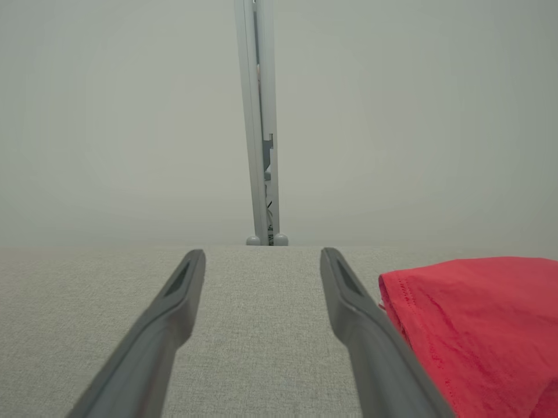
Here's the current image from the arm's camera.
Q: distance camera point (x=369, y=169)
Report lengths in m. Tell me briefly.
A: From the viewpoint of this photo, point (x=369, y=169) is 0.704 m away.
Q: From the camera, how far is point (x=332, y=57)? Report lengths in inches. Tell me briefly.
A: The z-distance from the camera to point (x=332, y=57) is 24.8 in.
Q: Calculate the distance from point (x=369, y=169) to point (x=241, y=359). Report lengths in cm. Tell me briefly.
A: Straight-line distance, point (x=369, y=169) to point (x=241, y=359): 56.8 cm.
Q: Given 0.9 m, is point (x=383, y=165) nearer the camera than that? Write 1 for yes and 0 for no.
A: 1
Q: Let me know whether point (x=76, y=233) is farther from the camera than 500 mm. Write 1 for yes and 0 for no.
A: 1
